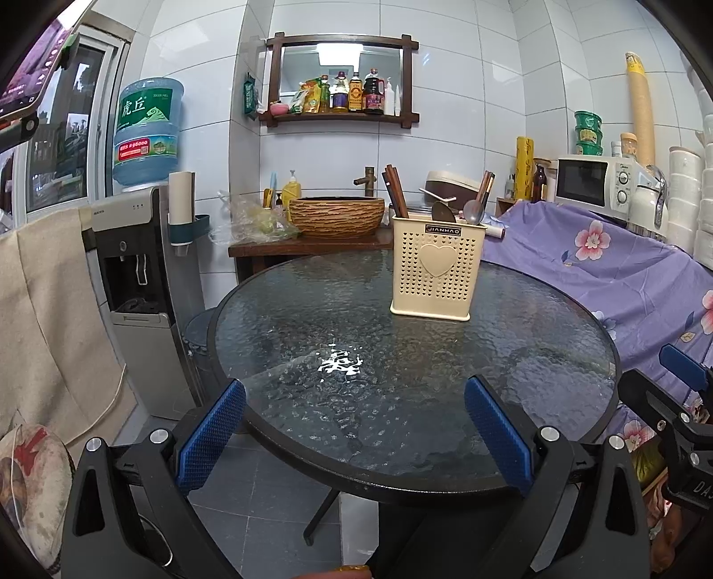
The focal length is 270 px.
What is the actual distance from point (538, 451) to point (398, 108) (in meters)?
1.445

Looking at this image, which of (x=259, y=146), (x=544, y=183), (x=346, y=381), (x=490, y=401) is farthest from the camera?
(x=259, y=146)

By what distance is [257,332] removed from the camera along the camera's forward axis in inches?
15.24

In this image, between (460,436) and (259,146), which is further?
(259,146)

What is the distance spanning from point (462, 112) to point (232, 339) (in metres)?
1.512

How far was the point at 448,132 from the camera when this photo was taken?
1185mm

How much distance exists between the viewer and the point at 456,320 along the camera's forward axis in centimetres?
42.5

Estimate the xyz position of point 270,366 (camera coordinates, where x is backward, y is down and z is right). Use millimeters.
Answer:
(-315, 81, -104)

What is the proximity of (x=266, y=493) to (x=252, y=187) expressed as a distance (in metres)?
1.253

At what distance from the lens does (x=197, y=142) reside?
78.1cm

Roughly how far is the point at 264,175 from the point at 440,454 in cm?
137.9

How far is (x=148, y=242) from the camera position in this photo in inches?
25.74

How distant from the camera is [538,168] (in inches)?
39.09

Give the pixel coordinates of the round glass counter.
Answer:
(339, 401)

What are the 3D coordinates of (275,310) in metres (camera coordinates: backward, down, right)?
(-0.456, 0.019, -0.139)

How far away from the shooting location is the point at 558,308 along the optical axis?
47.6 centimetres

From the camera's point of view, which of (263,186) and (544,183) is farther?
(263,186)

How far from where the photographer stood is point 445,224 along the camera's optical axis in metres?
0.370
